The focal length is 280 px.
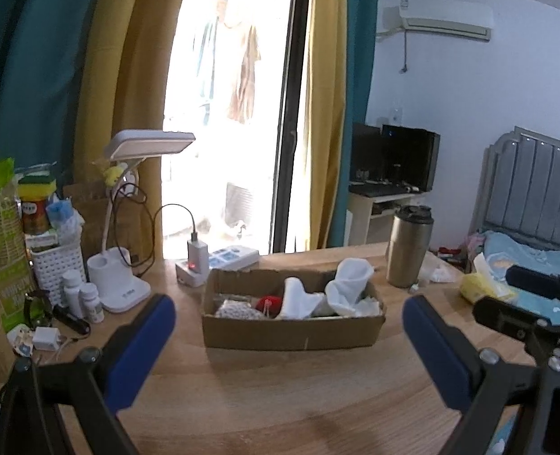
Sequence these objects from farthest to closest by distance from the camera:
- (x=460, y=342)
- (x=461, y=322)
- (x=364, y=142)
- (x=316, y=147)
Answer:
(x=364, y=142)
(x=316, y=147)
(x=461, y=322)
(x=460, y=342)

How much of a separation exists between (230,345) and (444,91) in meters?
2.35

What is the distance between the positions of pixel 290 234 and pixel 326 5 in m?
1.25

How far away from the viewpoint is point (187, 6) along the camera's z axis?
1.23 m

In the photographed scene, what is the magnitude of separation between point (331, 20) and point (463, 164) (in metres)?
1.59

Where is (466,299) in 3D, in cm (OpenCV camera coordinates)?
(40.4, 16.0, 48.5)

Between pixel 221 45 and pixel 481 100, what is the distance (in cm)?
199.0

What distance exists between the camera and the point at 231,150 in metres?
1.79

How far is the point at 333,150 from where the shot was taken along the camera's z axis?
3.950ft

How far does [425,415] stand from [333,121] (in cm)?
116.7

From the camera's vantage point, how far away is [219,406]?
27.1cm

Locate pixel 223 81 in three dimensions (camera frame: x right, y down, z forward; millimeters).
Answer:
(-363, -921, 1545)

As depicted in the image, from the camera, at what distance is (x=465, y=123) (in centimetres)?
172.6

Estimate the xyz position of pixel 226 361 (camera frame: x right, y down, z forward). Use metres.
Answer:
(-0.075, 0.186, 0.345)

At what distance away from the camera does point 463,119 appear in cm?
172.9

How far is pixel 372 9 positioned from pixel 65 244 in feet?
6.86

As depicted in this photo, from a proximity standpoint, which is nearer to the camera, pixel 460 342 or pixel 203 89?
pixel 460 342

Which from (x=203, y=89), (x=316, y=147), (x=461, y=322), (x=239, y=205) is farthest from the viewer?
(x=239, y=205)

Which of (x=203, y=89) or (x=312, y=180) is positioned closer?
(x=312, y=180)

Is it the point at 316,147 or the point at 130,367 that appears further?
the point at 316,147

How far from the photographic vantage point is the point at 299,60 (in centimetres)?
123.2

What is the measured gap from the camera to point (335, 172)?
1.23m

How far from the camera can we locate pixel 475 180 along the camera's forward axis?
1.79 m
